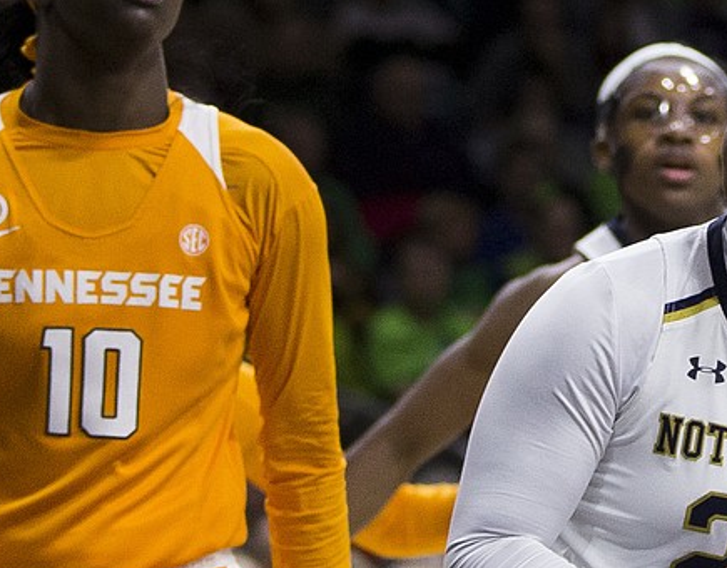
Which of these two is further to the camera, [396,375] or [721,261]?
[396,375]

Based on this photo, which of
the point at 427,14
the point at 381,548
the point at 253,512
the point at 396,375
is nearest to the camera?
the point at 381,548

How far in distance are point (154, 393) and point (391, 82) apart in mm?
12306

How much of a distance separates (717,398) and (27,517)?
1128mm

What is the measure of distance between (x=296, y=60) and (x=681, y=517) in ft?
40.8

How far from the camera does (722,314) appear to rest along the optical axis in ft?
20.1

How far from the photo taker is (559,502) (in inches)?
229

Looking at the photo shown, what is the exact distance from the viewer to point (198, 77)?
826 cm

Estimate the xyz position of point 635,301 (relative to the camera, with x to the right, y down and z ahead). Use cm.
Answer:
(39, 2, 601)

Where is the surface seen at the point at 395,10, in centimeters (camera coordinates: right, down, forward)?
(15, -129, 1997)

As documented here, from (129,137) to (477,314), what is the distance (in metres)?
10.8

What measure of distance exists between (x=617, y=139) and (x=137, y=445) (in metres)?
2.55

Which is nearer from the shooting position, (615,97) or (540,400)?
(540,400)

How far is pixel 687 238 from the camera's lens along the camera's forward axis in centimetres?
634

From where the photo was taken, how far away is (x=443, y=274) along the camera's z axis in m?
17.0

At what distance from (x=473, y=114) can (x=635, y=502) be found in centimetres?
1403

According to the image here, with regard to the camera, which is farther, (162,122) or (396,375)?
(396,375)

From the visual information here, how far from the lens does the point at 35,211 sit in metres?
6.46

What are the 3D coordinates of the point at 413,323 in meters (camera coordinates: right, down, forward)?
(0.20, 0.16, 16.77)

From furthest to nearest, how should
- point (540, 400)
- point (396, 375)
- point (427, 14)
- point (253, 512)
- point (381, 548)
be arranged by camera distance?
point (427, 14) > point (396, 375) > point (253, 512) > point (381, 548) > point (540, 400)

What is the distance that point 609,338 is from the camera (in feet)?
19.3

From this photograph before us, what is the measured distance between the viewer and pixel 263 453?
6873 millimetres

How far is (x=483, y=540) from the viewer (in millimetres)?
5768
